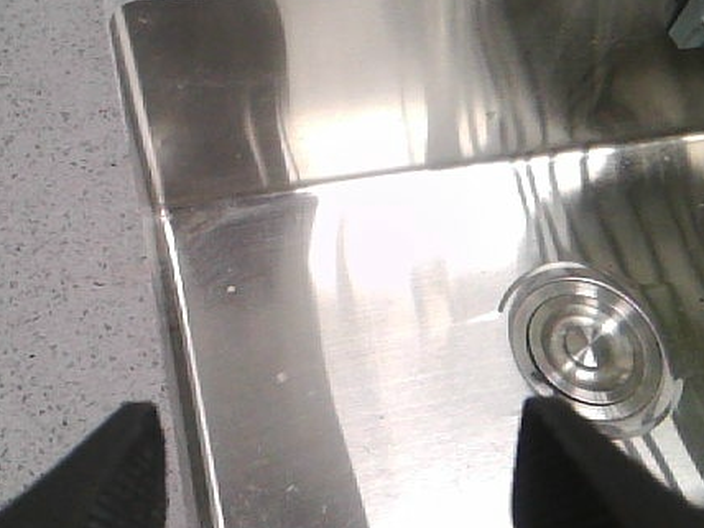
- Where along the depth axis is the spot at pixel (83, 158), counting from the camera? Measure in cm. Round it.
- 35 cm
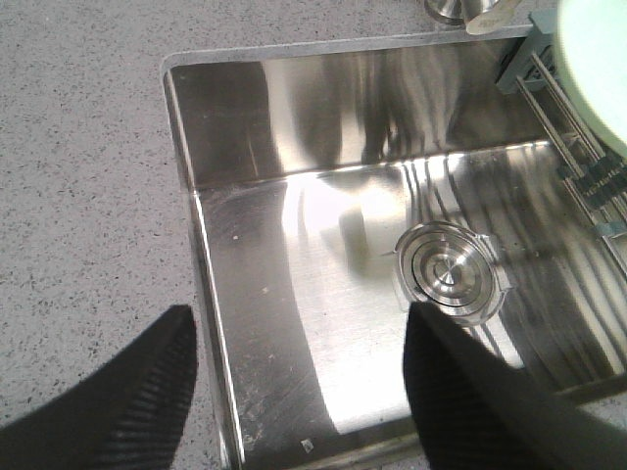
- Where along the depth axis is the spot at pixel (148, 80), counting from the camera? Measure in cm. Round it.
- 40 cm
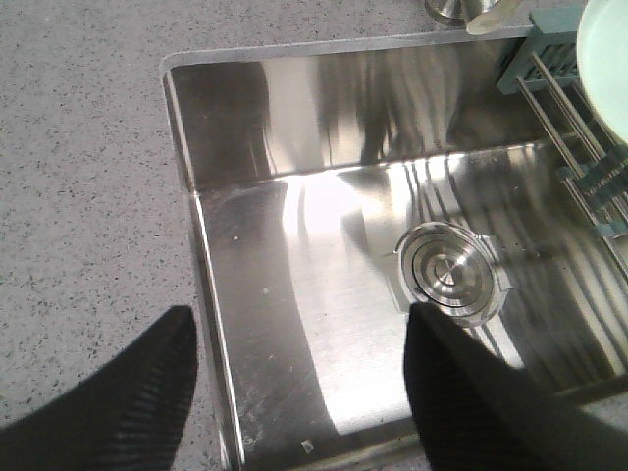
- Where along the depth axis is the spot at pixel (430, 443), counting from the camera? Measure in cm. Round it.
- 10 cm
